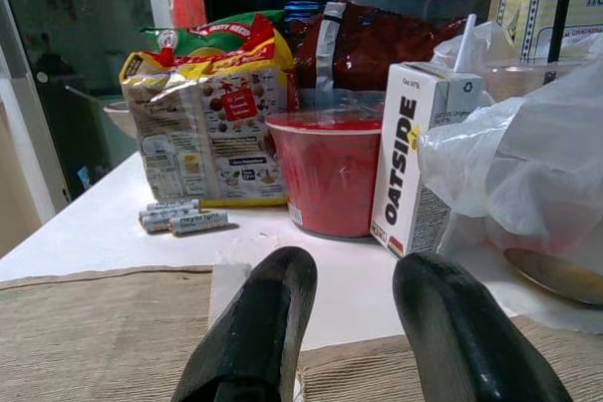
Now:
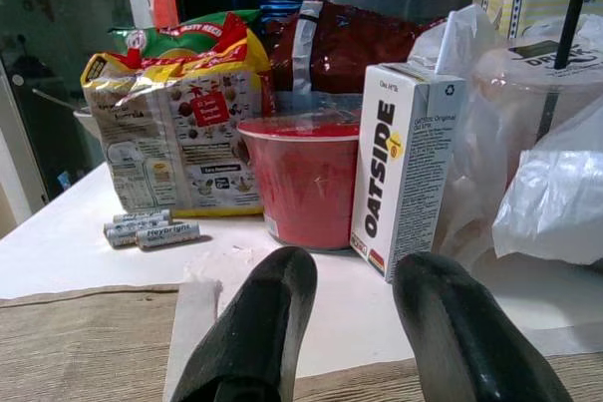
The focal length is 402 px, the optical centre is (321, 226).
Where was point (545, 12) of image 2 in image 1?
hidden
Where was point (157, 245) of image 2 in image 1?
[189, 232]
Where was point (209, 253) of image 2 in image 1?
[238, 239]
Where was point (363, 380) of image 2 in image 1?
[385, 349]
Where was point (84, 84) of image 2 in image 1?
[122, 80]
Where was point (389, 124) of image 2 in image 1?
[410, 118]
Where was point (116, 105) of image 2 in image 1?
[151, 100]
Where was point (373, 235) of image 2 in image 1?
[393, 223]
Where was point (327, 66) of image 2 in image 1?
[349, 64]
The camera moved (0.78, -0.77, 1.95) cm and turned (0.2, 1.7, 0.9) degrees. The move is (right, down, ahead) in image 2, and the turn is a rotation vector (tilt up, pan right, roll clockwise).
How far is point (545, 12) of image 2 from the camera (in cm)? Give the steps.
Same point in image 1: hidden, so can't triangulate
Depth ≈ 25.8 cm
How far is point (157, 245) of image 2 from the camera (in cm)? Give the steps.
Same point in image 1: (189, 232)
Lens distortion: small
Without the rotation = (189, 232) rotated by (-0.2, -1.7, -0.9) degrees = (176, 236)
Parallax in x = 176 - 157 = 19 px
Pixels from centre = 176 - 321 = -145 px
Depth = (focal length × move right - pixels from centre × move ahead) / parallax = (402 × 0.78 - (-145) × 1.95) / 19 = (313.56 - (-282.75)) / 19 = 596.31 / 19 = 31.4 cm
